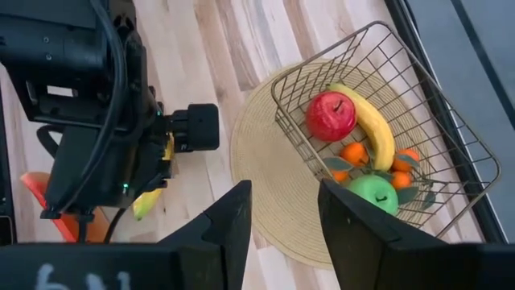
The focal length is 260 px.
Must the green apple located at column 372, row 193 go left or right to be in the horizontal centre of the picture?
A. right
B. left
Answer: B
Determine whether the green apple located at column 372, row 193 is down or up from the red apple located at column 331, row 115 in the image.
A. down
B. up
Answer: A
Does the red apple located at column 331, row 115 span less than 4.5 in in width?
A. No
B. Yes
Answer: B
